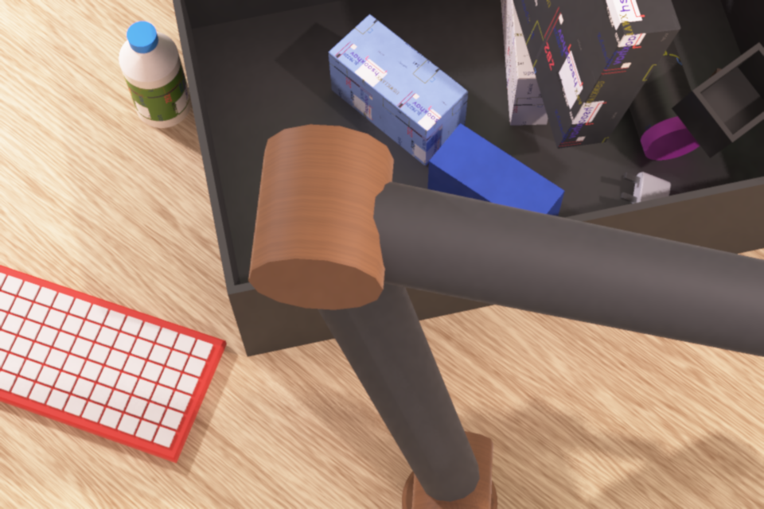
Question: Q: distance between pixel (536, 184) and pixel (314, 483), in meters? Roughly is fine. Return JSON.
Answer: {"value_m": 0.4}

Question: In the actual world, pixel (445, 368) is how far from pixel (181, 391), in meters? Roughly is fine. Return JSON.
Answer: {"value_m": 0.3}

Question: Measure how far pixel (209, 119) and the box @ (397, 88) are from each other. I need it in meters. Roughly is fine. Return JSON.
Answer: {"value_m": 0.2}

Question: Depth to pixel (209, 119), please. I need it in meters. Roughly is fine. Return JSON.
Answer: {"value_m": 1.5}

